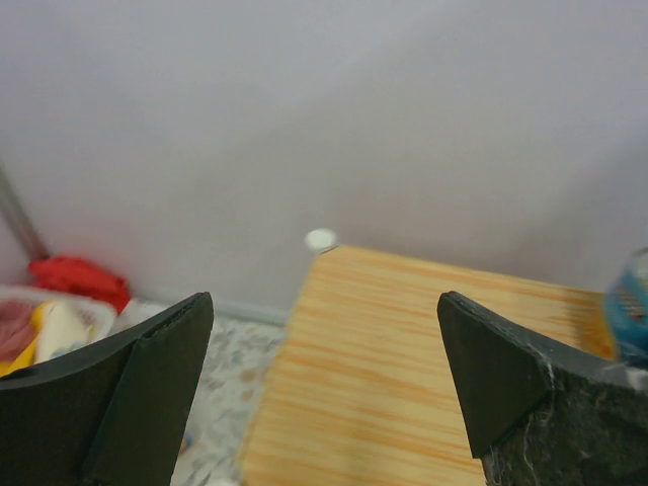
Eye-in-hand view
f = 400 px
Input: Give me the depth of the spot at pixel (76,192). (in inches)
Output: Close to 27.2 in.
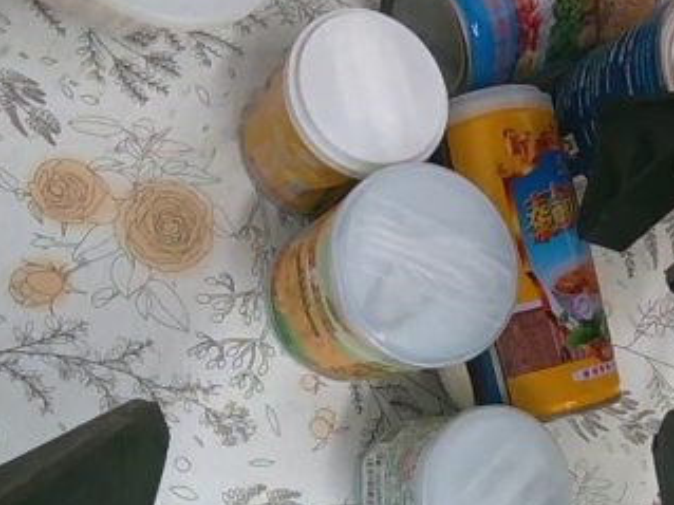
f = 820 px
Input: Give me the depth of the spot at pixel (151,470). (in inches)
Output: Close to 5.8 in.
